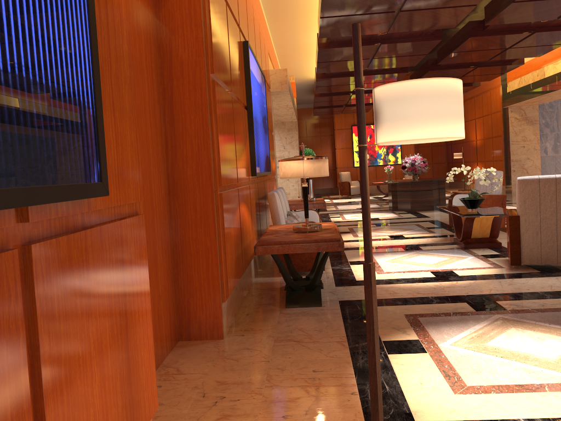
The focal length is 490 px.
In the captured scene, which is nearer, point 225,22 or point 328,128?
point 225,22

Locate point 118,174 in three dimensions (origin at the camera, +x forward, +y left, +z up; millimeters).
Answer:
(1613, 540, 55)

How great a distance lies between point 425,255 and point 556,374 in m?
3.55

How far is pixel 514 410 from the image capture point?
7.36 feet

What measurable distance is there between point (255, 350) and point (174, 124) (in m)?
1.64

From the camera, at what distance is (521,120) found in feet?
49.8

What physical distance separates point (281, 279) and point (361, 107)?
12.4 feet

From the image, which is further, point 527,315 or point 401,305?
point 401,305

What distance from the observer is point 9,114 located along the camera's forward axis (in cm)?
96

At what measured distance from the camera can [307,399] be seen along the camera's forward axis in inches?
97.6

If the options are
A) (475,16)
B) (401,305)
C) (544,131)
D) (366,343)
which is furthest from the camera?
(544,131)

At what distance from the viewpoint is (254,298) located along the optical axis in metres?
4.53

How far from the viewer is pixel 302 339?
337 centimetres

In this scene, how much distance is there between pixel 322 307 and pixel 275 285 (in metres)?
0.98

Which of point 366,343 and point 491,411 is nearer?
point 491,411

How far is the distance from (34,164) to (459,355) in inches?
105

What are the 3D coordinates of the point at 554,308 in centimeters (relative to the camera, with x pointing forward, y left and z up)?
(368, -208, -89)

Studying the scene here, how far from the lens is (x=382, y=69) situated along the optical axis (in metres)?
11.3

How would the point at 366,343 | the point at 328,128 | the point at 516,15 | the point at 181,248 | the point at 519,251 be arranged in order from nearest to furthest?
the point at 366,343 < the point at 181,248 < the point at 519,251 < the point at 516,15 < the point at 328,128

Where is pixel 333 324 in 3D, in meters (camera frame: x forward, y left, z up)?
(3.63, -0.40, -1.00)

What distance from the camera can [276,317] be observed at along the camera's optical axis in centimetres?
389

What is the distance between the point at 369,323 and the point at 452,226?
23.1ft

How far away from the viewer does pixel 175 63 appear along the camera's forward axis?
339 cm
